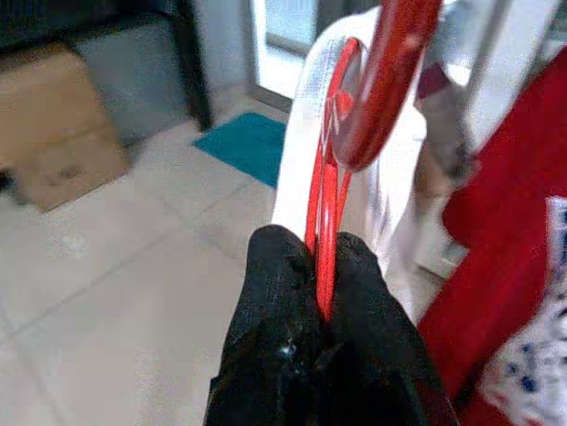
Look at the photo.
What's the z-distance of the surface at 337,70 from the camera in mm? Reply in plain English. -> 110 mm or so.
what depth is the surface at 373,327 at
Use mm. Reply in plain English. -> The camera is 62 mm from the surface at 373,327.
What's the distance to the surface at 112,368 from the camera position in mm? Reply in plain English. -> 852 mm or so.
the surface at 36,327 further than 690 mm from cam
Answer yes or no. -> Yes
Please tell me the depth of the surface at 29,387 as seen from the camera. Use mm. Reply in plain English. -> Estimated at 834 mm.
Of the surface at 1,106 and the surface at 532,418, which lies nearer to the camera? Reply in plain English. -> The nearer one is the surface at 532,418.
